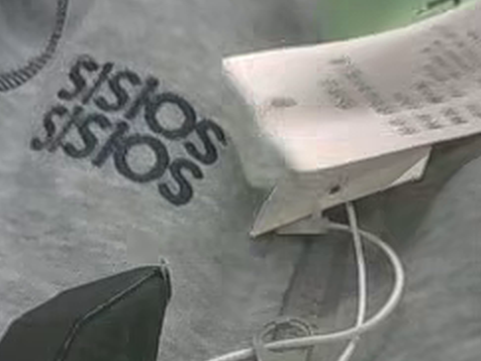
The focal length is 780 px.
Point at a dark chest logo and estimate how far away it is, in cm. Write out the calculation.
Position in the image: (127, 135)
Endpoints: (58, 98), (216, 162)
Span in pixels = √((216 - 58)² + (162 - 98)²) = 170 px
True span ≈ 3.3 cm
Distance = focal length × true span / span in pixels = 780 × 3.3 / 170 = 15.1 cm
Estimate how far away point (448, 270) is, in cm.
13.4
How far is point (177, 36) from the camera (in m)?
0.17
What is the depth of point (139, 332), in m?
0.09
